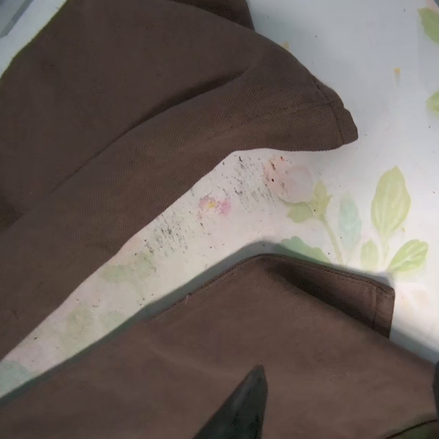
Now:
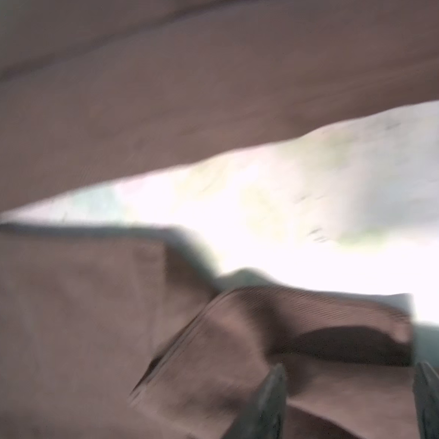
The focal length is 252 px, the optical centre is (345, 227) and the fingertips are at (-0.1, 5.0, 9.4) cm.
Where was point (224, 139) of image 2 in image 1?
[65, 280]
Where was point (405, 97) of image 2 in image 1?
[160, 204]
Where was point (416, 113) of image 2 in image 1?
[179, 216]
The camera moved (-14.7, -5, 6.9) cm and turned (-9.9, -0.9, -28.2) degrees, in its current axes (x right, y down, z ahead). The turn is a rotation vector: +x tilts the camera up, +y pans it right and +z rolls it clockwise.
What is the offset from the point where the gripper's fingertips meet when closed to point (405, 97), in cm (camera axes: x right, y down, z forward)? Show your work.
Same point in image 1: (160, 204)
Lens distortion: small
With the camera's turn undone = (160, 204) rotated by (9.9, 0.9, 28.2) degrees = (200, 71)
Parallax in x = 200 − 405 = -205 px
Pixels from centre = 200 − 345 = -145 px
Depth = (focal length × move right − pixels from centre × move ahead) / parallax = (252 × (-14.7) − (-145) × 6.9) / (-205) = (-3704.4 − (-1000.5)) / (-205) = -2703.9 / (-205) = 13.2 cm
Right of the camera ≈ 3.1 cm
Down from the camera ≈ -6.4 cm
Offset = (right, down, depth) − fingertips = (3.1, -6.4, 13.2) − (-0.1, 5.0, 9.4) = (3.2, -11.4, 3.8) cm
Between the fingers? no
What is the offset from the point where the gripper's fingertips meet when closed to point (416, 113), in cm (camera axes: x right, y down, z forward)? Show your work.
Same point in image 1: (179, 216)
Lens distortion: small
With the camera's turn undone = (179, 216) rotated by (9.9, 0.9, 28.2) degrees = (213, 93)
Parallax in x = 213 − 416 = -203 px
Pixels from centre = 213 − 345 = -132 px
Depth = (focal length × move right − pixels from centre × move ahead) / parallax = (252 × (-14.7) − (-132) × 6.9) / (-203) = (-3704.4 − (-910.8)) / (-203) = -2793.6 / (-203) = 13.8 cm
Right of the camera ≈ 3.9 cm
Down from the camera ≈ -5.8 cm
Offset = (right, down, depth) − fingertips = (3.9, -5.8, 13.8) − (-0.1, 5.0, 9.4) = (4.0, -10.8, 4.4) cm
Between the fingers? no
